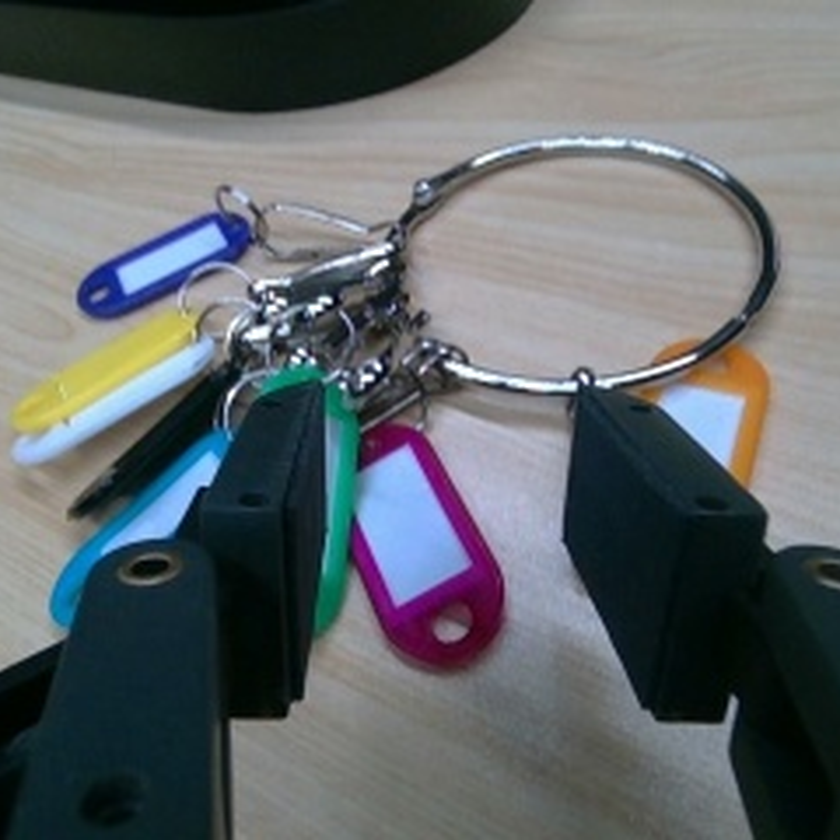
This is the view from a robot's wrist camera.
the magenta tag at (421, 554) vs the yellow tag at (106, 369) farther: yellow tag
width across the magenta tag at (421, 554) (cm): 2.1
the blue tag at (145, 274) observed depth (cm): 19.2
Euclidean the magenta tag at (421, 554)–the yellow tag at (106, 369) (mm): 84
